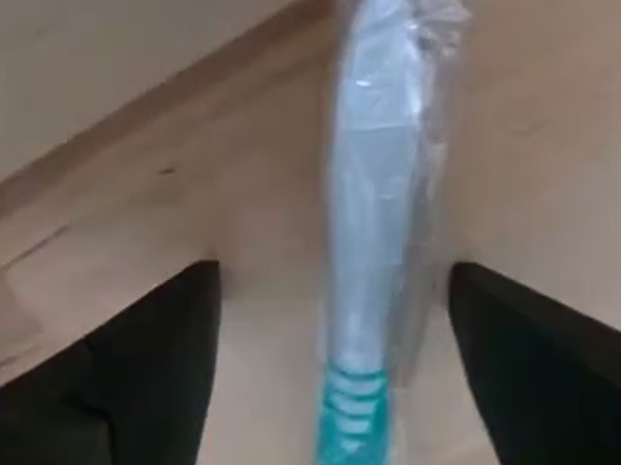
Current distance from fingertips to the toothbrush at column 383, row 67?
4.1 cm
